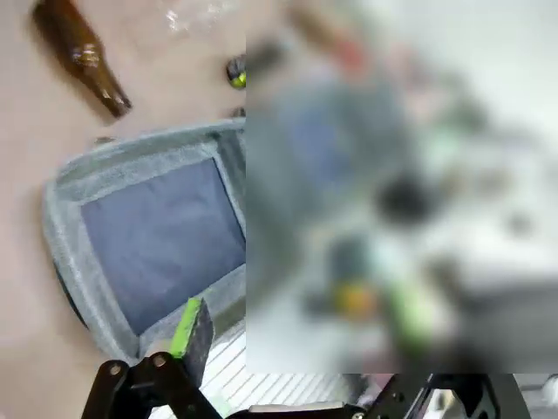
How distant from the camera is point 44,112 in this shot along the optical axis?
271 millimetres

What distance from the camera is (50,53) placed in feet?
0.896

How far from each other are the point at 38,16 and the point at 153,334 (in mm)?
419

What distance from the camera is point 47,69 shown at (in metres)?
0.272

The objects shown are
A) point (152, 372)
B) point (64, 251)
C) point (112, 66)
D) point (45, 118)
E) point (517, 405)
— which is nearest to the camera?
point (517, 405)

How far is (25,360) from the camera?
0.218 metres

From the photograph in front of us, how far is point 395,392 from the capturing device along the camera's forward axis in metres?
0.073

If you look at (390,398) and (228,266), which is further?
(228,266)

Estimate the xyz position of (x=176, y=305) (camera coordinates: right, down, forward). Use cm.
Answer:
(-12.6, 11.0, 36.2)

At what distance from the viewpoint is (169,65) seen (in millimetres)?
409

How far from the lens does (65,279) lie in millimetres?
243

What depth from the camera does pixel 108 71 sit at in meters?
0.300

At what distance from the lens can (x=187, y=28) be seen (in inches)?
17.40

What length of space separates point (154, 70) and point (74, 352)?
372 mm

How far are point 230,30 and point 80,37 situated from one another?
0.320 meters

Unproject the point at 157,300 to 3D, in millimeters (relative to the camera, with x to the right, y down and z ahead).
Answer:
(-144, 101, 345)

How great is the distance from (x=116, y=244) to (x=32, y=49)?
0.263 meters

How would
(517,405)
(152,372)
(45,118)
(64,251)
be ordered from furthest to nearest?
(45,118) > (64,251) > (152,372) > (517,405)

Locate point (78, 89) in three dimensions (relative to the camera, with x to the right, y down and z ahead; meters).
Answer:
(-0.240, -0.149, 0.304)

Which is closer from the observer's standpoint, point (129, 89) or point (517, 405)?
point (517, 405)

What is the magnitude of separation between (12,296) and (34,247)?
0.185ft

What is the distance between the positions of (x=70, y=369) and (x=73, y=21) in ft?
1.255

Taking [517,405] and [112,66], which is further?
[112,66]
